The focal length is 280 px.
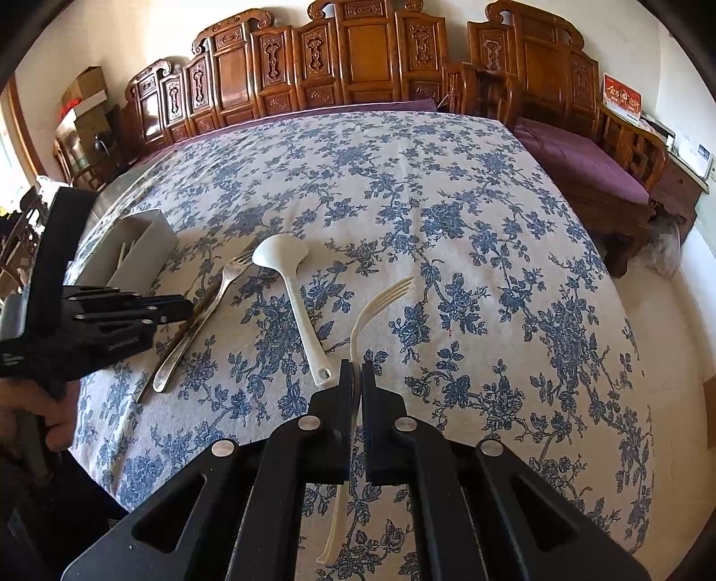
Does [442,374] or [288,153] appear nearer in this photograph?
[442,374]

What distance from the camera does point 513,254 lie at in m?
0.236

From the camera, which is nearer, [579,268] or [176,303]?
[176,303]

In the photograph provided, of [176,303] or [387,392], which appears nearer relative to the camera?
[387,392]

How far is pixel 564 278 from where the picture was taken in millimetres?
211

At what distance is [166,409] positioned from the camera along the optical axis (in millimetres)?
175

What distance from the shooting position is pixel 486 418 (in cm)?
15.4

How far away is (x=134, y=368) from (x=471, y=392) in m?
0.297

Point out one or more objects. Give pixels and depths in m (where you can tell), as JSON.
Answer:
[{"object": "rice spoon", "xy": [287, 259], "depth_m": 0.233}, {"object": "cream plastic fork", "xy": [385, 295]}, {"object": "grey box", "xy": [148, 237], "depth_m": 0.251}]

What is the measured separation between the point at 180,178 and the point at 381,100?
3.187ft

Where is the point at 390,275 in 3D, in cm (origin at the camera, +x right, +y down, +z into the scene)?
(2.9, -2.3, 23.4)

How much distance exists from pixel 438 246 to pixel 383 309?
8.8cm

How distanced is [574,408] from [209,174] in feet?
2.052

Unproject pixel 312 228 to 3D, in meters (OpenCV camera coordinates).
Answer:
(-0.047, -0.078, 0.285)

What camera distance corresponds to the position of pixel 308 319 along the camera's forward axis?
0.212 m

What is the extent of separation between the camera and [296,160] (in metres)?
0.404

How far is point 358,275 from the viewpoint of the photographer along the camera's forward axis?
0.780 feet

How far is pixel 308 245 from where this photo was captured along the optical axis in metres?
0.269
